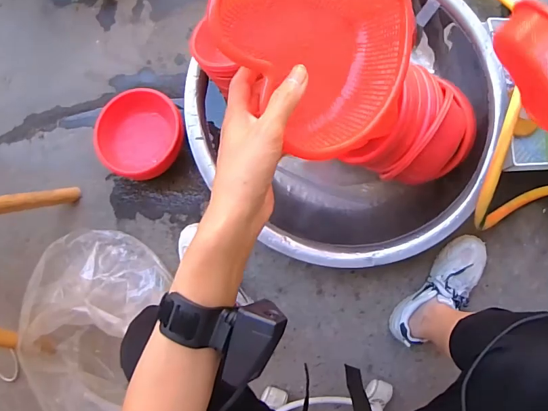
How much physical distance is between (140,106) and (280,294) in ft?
1.52

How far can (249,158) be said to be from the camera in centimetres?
29.0

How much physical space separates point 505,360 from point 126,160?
71.6 cm

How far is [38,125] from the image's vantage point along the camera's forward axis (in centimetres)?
86.4

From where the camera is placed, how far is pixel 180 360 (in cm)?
29.8

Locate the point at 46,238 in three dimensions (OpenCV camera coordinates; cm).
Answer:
(-55.3, 9.0, 90.4)

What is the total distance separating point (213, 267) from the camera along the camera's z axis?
295 millimetres

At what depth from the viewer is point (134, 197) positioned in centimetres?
85.1

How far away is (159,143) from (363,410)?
0.60 metres

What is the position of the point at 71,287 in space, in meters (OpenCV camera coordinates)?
(-0.389, 0.162, 0.722)

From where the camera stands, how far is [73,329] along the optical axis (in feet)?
2.82

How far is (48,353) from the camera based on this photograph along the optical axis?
80.8 cm

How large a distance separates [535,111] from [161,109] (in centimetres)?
65.6

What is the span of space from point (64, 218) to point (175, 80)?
1.329ft

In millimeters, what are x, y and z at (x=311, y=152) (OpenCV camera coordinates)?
(30, -43, 338)

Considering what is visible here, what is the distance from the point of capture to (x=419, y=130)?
1.790 ft

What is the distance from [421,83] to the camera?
54.7cm
